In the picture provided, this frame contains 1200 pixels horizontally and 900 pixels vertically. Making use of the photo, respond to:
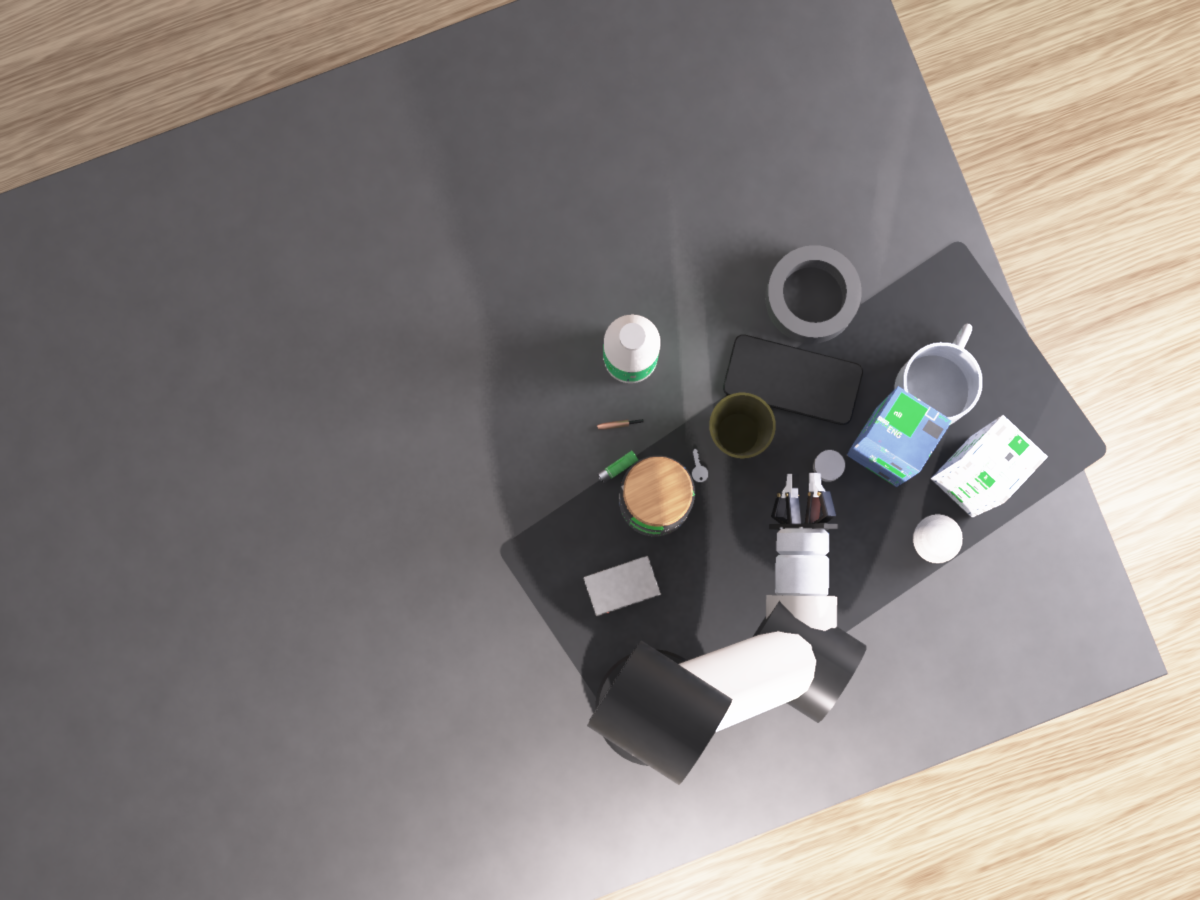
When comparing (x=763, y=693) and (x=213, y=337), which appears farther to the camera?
(x=213, y=337)

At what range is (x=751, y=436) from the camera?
8.739 feet

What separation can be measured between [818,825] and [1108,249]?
1001mm

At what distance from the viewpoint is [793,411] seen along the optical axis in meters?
2.664

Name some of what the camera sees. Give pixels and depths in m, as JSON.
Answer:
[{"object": "battery", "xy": [617, 467], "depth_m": 2.649}, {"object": "cup", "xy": [742, 425], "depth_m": 2.665}]

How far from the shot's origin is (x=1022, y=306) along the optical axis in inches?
136.07

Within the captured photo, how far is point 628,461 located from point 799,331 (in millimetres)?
255

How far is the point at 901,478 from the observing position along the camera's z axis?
258.4 cm

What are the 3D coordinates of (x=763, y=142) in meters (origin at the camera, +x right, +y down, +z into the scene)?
(0.199, -0.375, 2.707)

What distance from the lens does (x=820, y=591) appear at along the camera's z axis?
250.7cm

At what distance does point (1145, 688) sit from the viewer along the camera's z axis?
133.60 inches

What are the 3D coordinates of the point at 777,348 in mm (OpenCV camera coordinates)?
(214, -122, 2671)

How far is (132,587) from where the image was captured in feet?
8.686

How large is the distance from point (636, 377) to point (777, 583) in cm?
30.5

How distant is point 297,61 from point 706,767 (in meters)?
1.447

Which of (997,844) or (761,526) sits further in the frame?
(997,844)

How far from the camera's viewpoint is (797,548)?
250.7cm
